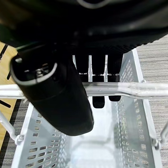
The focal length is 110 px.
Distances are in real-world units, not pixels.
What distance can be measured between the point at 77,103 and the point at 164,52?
39.19 inches

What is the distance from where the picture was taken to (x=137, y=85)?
0.088 metres

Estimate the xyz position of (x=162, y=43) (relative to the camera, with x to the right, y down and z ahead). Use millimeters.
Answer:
(647, -330, 847)

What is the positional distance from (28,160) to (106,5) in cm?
27.5

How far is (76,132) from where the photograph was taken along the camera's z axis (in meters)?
0.088

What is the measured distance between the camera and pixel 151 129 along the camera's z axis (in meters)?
0.174

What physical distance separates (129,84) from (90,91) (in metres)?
0.034

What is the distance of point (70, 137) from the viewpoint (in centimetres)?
37.3

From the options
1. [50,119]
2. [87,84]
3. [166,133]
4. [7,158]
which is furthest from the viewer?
[7,158]

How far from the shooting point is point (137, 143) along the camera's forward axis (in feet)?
0.690

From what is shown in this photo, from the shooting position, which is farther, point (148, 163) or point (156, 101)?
point (156, 101)

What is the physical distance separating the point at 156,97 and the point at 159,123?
1.937ft

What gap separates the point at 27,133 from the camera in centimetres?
21.8

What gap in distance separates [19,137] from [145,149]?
0.233 metres

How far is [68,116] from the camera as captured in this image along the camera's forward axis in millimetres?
71

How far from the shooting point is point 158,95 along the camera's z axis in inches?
3.23

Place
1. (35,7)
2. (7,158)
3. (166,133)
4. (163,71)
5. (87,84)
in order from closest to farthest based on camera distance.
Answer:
(35,7)
(87,84)
(166,133)
(7,158)
(163,71)

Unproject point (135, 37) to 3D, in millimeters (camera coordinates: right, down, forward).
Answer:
(28, -25, 55)

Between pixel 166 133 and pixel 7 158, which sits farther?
pixel 7 158

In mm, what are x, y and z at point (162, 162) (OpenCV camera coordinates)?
(352, 352, 440)

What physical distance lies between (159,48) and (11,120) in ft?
3.769

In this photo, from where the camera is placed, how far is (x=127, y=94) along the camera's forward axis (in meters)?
0.088

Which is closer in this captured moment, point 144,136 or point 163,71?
point 144,136
